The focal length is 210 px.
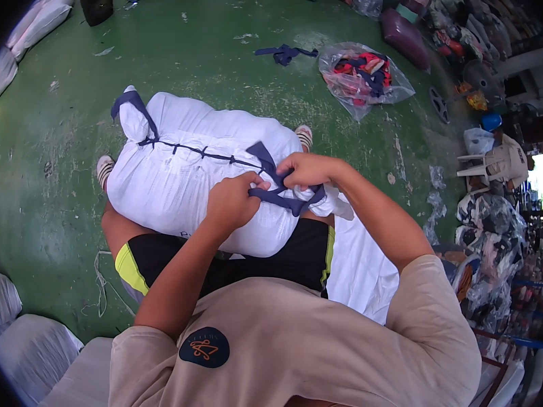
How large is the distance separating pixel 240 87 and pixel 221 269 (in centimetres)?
100.4

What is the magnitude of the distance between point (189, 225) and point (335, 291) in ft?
2.895

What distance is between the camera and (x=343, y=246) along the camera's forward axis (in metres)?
1.059

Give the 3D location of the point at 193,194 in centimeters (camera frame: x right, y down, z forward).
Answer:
(-15.3, -1.7, 38.7)

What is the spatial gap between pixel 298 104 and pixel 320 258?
0.969 meters

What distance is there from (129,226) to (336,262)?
3.188 feet

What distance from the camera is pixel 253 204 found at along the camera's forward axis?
35.6cm

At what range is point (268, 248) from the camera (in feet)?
1.413

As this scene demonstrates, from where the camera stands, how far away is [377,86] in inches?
45.58

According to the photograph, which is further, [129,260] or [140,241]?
[140,241]

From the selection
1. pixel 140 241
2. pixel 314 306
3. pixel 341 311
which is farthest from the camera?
pixel 140 241

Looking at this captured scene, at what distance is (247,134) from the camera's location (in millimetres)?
421

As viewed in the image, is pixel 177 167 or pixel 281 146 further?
pixel 281 146

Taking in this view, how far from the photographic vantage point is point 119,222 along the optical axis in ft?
1.334

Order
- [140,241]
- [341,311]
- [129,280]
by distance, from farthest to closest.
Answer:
[140,241]
[129,280]
[341,311]

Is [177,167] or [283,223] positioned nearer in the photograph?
[177,167]

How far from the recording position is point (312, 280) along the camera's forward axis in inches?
18.11

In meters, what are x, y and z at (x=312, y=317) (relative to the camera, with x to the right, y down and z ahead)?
(0.060, 0.169, 0.271)

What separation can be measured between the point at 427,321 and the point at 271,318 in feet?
0.738

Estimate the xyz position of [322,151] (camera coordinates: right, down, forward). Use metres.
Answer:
(0.288, -0.300, 1.150)

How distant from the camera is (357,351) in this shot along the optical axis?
0.178 m

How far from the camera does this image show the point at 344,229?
1.078 metres

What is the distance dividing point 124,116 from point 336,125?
1161 millimetres
